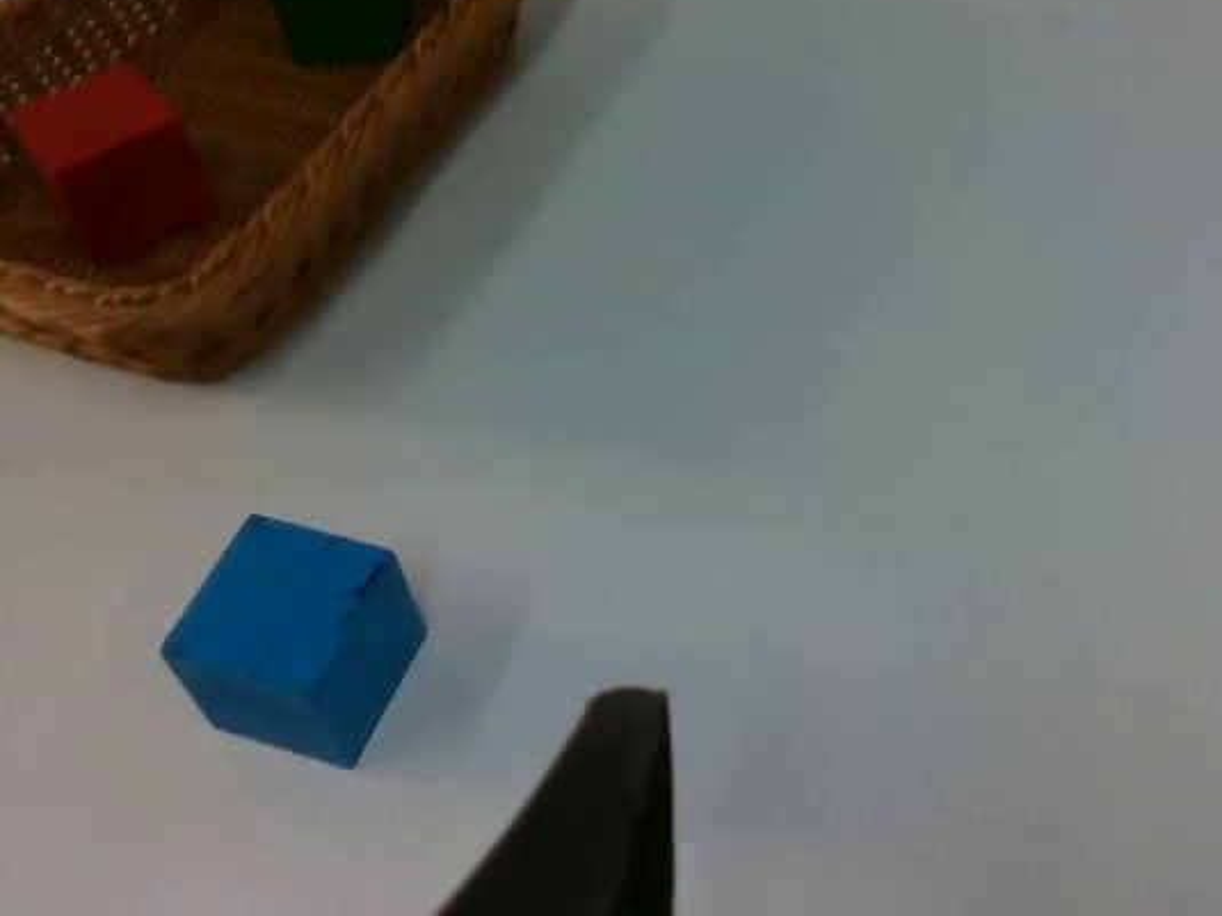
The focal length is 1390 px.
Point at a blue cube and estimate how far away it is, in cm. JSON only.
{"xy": [295, 633], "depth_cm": 39.3}
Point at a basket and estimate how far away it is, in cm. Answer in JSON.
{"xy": [343, 188], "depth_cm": 50.9}
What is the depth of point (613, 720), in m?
0.109
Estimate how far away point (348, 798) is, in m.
0.413
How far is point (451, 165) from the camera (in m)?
0.595
